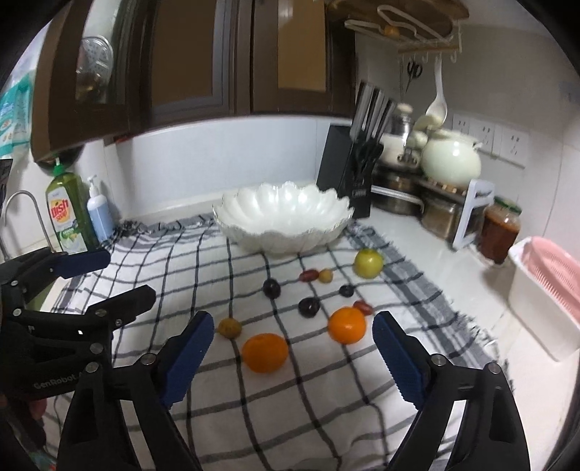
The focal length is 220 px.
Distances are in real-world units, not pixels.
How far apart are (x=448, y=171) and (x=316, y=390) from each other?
479mm

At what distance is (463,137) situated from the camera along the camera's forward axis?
32.6 centimetres

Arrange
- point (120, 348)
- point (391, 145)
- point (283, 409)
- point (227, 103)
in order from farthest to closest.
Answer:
point (227, 103), point (391, 145), point (120, 348), point (283, 409)

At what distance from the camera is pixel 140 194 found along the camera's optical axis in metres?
0.475

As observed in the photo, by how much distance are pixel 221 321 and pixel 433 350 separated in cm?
26.5

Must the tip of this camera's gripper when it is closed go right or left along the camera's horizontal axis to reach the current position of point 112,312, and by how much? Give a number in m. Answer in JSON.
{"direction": "left", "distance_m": 0.104}

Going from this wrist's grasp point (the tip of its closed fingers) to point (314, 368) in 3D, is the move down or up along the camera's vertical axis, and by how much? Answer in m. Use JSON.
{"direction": "down", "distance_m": 0.092}

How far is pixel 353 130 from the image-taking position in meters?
0.410

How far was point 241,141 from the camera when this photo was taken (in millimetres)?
522

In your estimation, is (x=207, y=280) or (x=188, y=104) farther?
(x=188, y=104)

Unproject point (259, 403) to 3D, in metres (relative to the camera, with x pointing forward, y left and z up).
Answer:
(0.180, 0.033, -0.150)

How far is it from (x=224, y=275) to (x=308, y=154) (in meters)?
0.438

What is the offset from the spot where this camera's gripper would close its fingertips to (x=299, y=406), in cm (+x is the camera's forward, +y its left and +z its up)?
(4.8, -0.4, -11.5)

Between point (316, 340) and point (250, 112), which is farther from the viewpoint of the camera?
point (250, 112)

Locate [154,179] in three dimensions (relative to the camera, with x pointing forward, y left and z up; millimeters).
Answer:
(476, 358, 179)

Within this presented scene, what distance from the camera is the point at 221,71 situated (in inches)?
19.60

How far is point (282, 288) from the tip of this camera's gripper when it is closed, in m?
0.203

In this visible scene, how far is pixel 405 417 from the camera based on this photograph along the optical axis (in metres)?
0.152

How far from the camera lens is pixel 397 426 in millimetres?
145

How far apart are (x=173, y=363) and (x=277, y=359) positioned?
0.153 metres

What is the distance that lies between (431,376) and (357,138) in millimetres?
467

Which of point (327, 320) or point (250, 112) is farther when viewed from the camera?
point (250, 112)

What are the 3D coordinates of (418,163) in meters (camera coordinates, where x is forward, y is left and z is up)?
(0.498, -0.334, 0.230)

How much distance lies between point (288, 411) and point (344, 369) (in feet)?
0.250

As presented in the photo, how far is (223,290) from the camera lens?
0.324 metres

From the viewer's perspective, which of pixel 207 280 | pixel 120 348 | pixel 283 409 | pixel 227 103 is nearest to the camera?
pixel 283 409

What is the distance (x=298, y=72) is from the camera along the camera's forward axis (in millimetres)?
532
